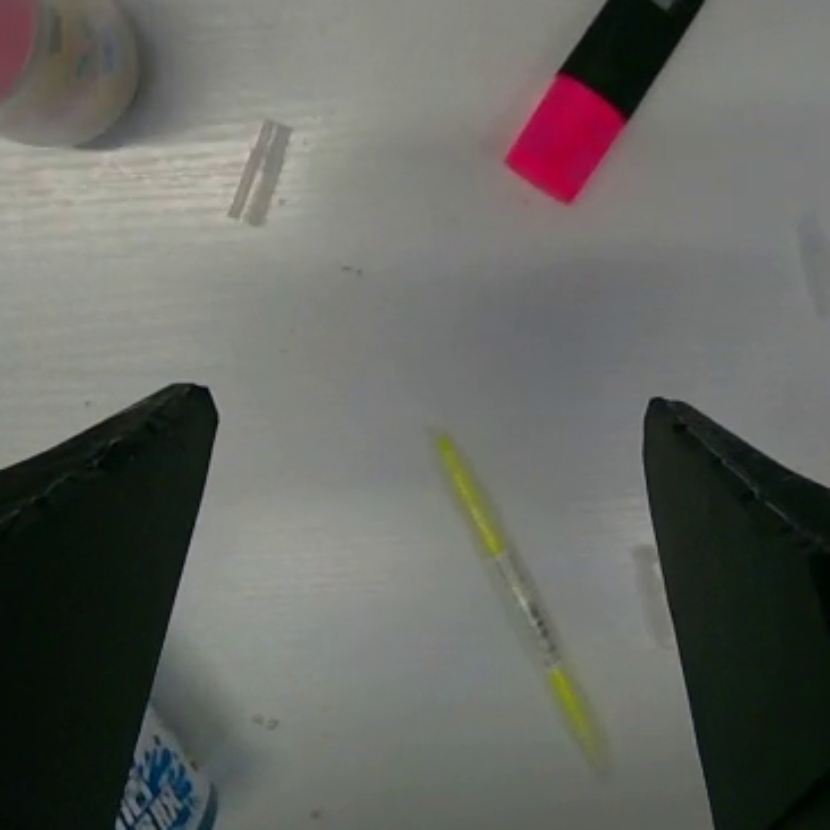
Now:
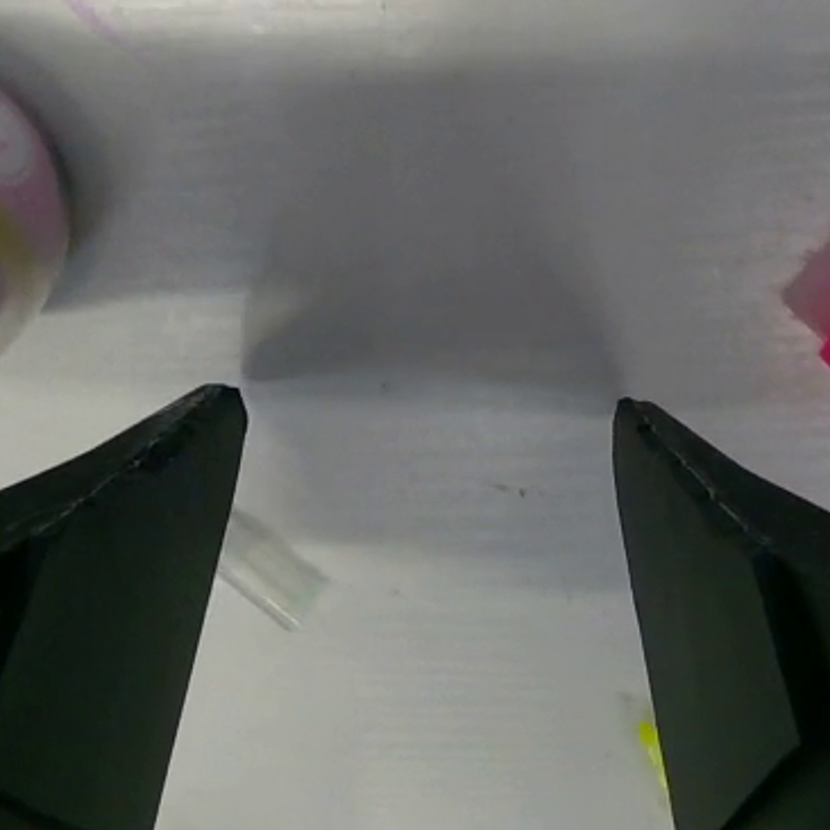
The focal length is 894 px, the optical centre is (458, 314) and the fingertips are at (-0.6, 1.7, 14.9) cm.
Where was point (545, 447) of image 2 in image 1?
[371, 238]
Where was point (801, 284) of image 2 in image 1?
[490, 138]
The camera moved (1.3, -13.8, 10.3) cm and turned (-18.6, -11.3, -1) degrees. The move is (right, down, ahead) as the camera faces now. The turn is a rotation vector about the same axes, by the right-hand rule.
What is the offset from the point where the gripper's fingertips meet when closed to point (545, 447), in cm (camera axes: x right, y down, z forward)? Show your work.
Match in image 1: (371, 238)
Lens distortion: small
Corrected for the turn = (371, 238) rotated by (18.6, 11.3, 1) degrees = (554, -75)
Shift in y = -75 - 447 = -522 px
Pixels from centre = -75 - 314 = -389 px
Depth = (focal length × move down - pixels from centre × move ahead) / shift = (894 × (-13.8) - (-389) × 10.3) / (-522) = (-12337.2 - (-4006.7)) / (-522) = -8330.5 / (-522) = 16.0 cm
Right of the camera = (x - centre x) × depth / focal length = (545 - 458) × 16.0 / 894 = 1.6 cm
Down from the camera = (y - centre y) × depth / focal length = (447 - 314) × 16.0 / 894 = 2.4 cm
Offset = (right, down, depth) - fingertips = (1.6, 2.4, 16.0) - (-0.6, 1.7, 14.9) = (2.2, 0.7, 1.1) cm
Between the fingers? maybe
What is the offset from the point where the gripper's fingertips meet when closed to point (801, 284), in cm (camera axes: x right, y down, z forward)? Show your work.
Match in image 1: (490, 138)
Lens distortion: small
Corrected for the turn = (490, 138) rotated by (18.6, 11.3, 1) degrees = (695, -206)
Shift in y = -206 - 284 = -490 px
Pixels from centre = -206 - 314 = -520 px
Depth = (focal length × move down - pixels from centre × move ahead) / shift = (894 × (-13.8) - (-520) × 10.3) / (-490) = (-12337.2 - (-5356)) / (-490) = -6981.2 / (-490) = 14.2 cm
Right of the camera = (x - centre x) × depth / focal length = (801 - 458) × 14.2 / 894 = 5.4 cm
Down from the camera = (y - centre y) × depth / focal length = (284 - 314) × 14.2 / 894 = -0.5 cm
Offset = (right, down, depth) - fingertips = (5.4, -0.5, 14.2) - (-0.6, 1.7, 14.9) = (6.0, -2.2, -0.7) cm
Between the fingers? no
